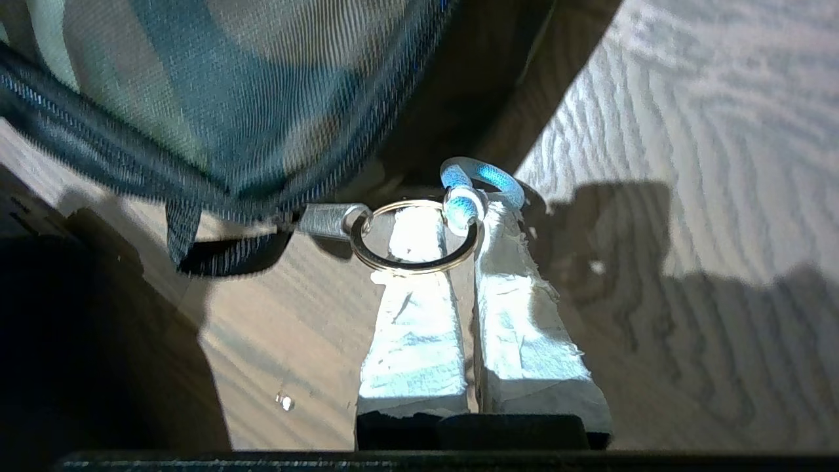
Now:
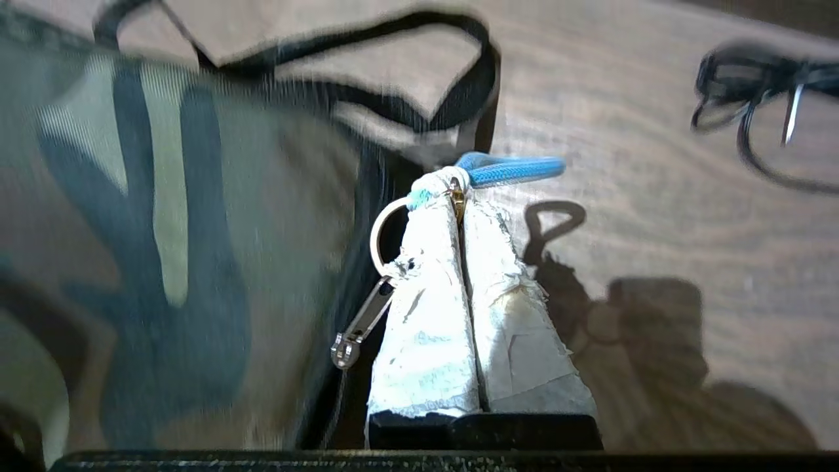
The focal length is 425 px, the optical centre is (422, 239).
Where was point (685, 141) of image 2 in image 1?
out of view
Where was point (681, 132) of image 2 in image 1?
out of view
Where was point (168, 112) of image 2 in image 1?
out of view
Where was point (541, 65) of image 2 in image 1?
out of view
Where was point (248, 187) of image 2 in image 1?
out of view
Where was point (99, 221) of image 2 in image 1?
out of view
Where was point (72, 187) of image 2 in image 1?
out of view
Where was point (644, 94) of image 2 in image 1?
out of view
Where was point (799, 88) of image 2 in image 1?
out of view
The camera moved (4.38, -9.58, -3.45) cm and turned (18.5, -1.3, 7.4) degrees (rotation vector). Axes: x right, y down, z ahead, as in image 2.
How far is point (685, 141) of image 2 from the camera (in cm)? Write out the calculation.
Match in image 1: out of view, so can't triangulate
Depth ~ 27.9 cm
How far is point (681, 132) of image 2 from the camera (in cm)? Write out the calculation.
Match in image 1: out of view, so can't triangulate
Depth ~ 28.0 cm
